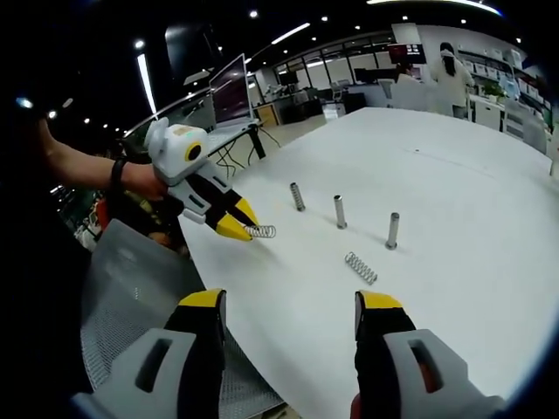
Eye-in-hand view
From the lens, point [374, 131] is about 59 cm away.
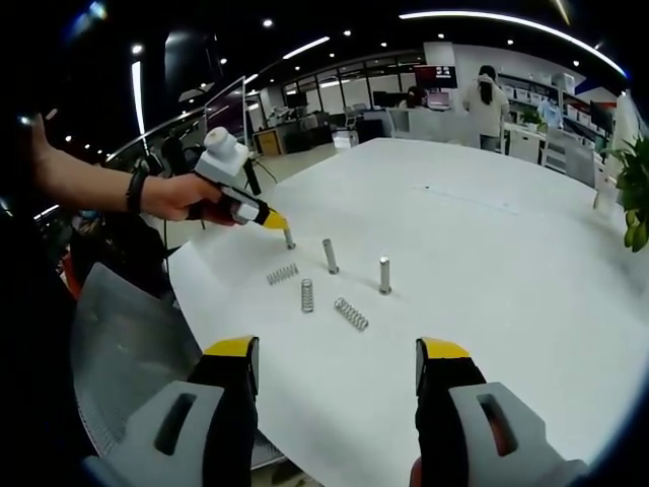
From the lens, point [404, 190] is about 51 cm away.
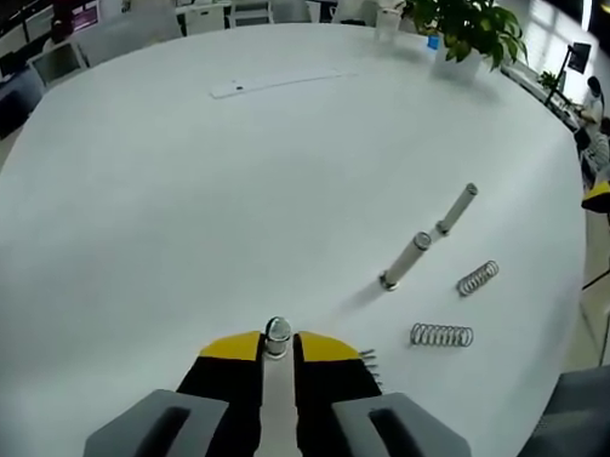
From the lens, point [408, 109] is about 37 cm away.
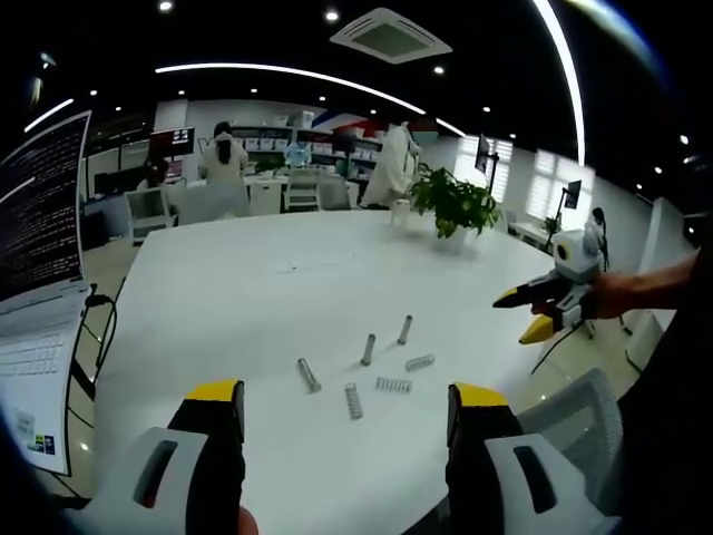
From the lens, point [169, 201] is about 149 cm away.
